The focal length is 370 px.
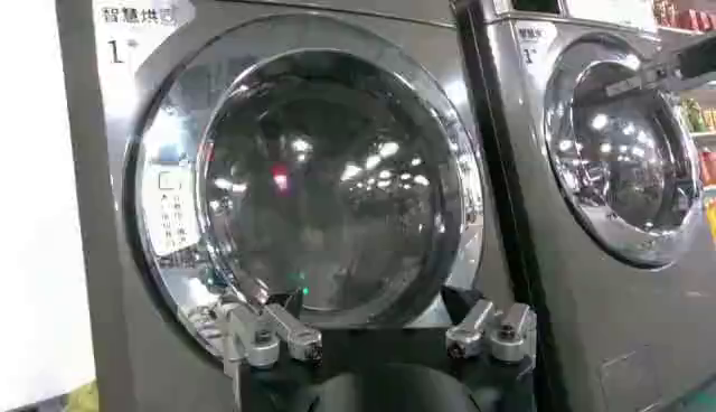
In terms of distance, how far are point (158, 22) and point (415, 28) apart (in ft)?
1.476

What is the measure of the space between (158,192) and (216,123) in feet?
0.395

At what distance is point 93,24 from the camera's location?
46.6 centimetres

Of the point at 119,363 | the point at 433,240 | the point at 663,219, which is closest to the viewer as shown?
the point at 119,363

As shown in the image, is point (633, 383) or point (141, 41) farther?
point (633, 383)

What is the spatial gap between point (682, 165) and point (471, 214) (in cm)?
74.1

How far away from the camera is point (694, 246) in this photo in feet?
3.100

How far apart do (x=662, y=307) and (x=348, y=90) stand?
875 millimetres

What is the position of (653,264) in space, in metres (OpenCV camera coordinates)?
(0.697, 0.127, 0.865)

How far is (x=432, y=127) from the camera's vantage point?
653 millimetres

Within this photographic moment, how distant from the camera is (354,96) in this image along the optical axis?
0.637 meters

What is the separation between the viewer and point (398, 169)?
66.1cm

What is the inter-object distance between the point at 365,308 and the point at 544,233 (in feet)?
1.435

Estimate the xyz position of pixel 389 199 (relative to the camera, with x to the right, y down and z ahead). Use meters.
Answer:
(0.054, -0.019, 0.648)

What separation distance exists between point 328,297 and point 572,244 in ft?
1.793

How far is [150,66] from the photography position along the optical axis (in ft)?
1.587

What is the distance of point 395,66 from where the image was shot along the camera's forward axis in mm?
634

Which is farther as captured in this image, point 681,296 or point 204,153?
point 681,296

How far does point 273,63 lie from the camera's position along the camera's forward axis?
54.7 cm

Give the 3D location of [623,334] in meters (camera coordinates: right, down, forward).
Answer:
(0.573, 0.267, 0.792)

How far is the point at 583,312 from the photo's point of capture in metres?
0.763

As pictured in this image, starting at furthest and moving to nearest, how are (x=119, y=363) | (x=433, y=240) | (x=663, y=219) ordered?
(x=663, y=219), (x=433, y=240), (x=119, y=363)

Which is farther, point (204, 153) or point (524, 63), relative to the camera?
point (524, 63)
